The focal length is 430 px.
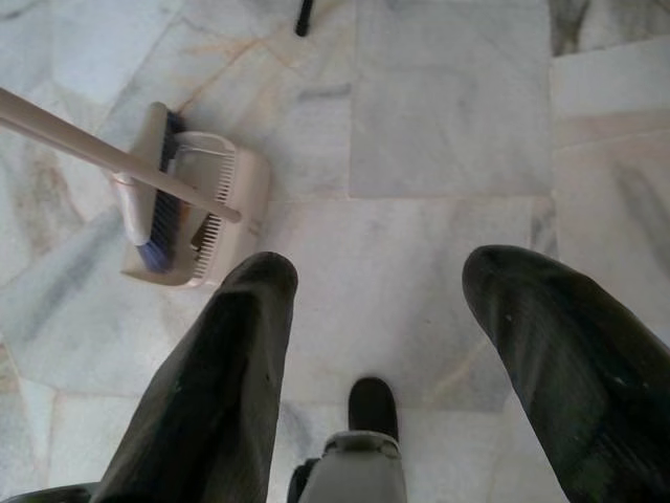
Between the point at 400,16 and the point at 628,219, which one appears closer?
the point at 628,219

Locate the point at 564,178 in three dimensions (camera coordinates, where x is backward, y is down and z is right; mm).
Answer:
(-693, -118, 373)

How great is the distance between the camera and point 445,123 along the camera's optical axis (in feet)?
2.424

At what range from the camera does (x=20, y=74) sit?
93.3 cm

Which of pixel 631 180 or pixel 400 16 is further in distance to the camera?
pixel 400 16

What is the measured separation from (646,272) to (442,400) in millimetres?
374

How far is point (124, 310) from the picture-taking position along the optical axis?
0.790m

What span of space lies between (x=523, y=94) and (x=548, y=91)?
4.0 centimetres

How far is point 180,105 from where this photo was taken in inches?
33.25

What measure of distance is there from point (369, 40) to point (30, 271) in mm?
809

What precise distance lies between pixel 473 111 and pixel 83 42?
844mm

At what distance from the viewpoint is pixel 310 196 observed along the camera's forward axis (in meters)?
0.758

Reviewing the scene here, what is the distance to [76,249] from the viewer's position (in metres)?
0.832

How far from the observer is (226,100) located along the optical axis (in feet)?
2.709

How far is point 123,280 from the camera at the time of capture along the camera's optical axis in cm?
80.1

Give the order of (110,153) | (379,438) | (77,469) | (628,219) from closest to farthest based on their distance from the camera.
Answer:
(379,438) → (110,153) → (628,219) → (77,469)

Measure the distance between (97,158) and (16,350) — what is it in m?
0.647

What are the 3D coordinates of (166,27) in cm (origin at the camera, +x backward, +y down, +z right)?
(-88.2, -47.0, -36.2)

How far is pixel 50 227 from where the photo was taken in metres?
0.853

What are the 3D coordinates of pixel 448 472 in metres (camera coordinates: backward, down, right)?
(-0.647, 0.339, 0.169)

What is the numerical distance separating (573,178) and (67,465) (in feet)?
3.339

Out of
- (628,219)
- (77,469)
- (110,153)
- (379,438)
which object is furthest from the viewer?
(77,469)

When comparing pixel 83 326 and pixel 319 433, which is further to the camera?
pixel 83 326
